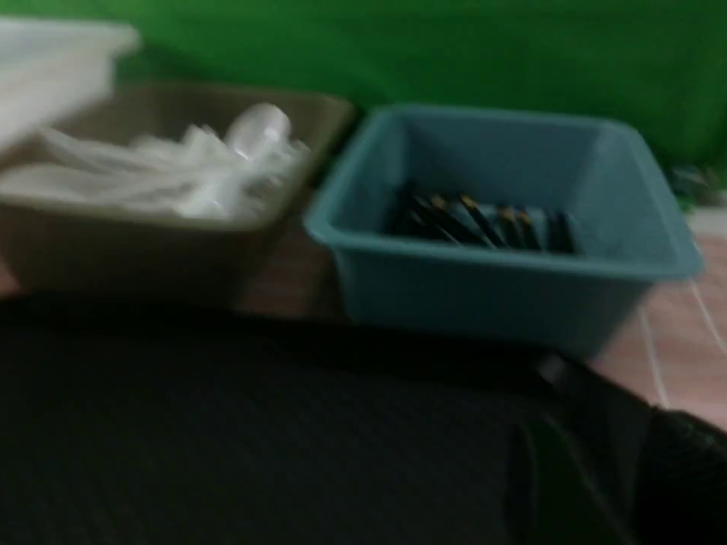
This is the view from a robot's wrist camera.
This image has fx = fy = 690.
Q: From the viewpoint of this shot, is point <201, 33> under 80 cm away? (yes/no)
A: yes
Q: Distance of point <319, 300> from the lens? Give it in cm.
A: 50 cm
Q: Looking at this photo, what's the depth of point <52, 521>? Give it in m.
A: 0.32 m
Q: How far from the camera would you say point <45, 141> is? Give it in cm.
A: 51 cm
